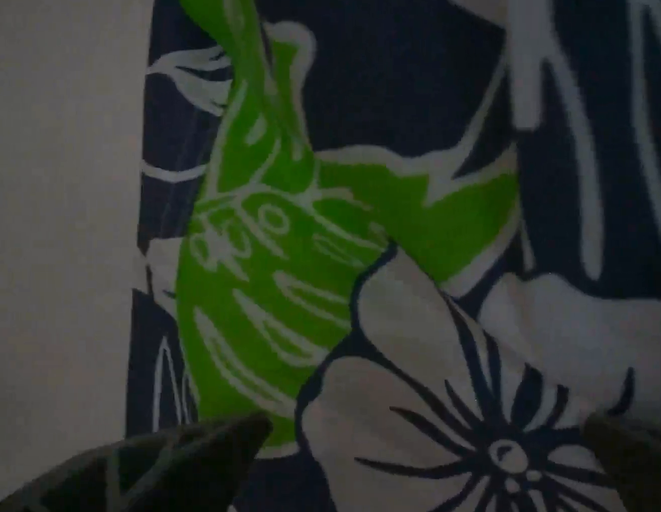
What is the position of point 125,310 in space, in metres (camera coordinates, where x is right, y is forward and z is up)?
(-0.132, 0.328, -0.034)

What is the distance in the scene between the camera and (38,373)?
0.345 meters

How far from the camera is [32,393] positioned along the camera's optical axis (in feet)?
1.146

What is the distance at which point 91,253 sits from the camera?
12.69 inches

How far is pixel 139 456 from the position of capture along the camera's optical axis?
0.084m

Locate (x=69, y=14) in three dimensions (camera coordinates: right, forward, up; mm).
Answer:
(-159, 295, 143)

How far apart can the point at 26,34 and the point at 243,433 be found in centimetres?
31.1

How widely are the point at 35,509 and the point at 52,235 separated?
293 mm

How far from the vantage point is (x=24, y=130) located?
0.311 m

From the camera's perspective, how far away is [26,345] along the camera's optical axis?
34.2 centimetres

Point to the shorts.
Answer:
[495,452]

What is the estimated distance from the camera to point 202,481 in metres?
0.090

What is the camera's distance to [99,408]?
1.135 feet
